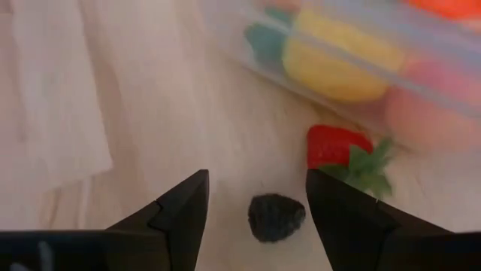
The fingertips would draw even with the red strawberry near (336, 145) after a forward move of 22 mm.
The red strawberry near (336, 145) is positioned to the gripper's right.
